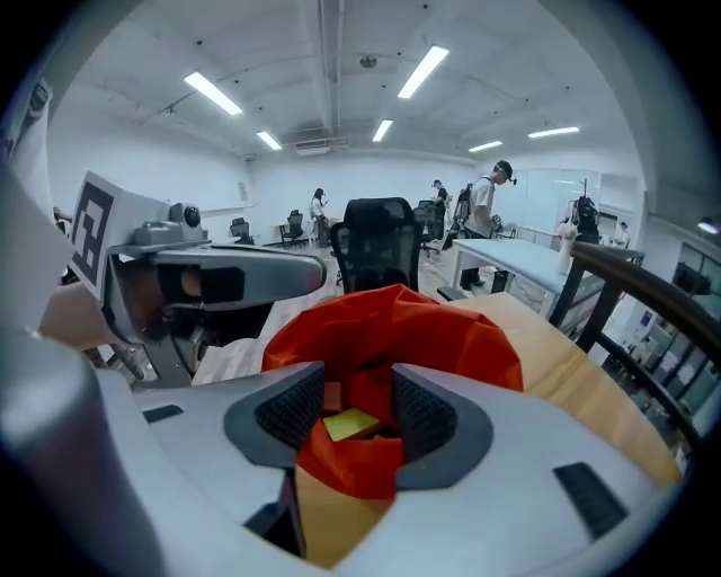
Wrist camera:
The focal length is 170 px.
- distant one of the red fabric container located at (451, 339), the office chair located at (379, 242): the office chair
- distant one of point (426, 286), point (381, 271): point (426, 286)
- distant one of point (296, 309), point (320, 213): point (320, 213)
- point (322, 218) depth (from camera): 4.3 m
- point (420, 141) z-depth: 4.3 m
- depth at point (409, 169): 4.8 m
